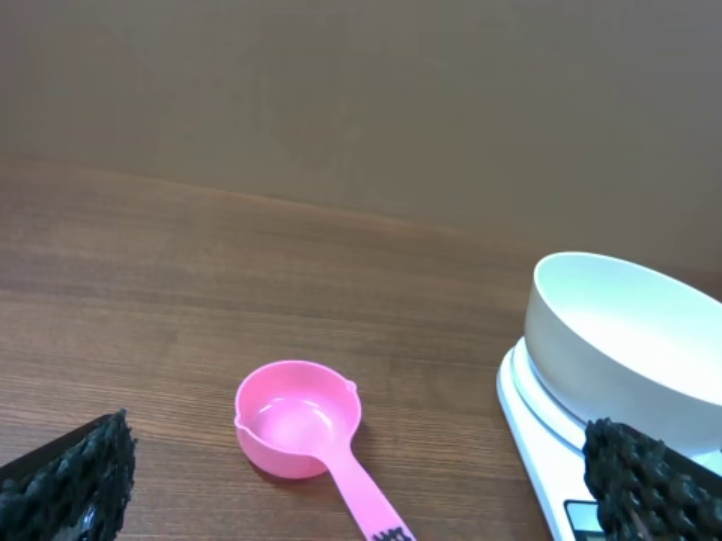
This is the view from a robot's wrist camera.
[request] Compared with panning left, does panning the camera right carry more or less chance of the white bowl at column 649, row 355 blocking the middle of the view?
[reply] more
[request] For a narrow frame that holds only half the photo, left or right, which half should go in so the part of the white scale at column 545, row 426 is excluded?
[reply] left
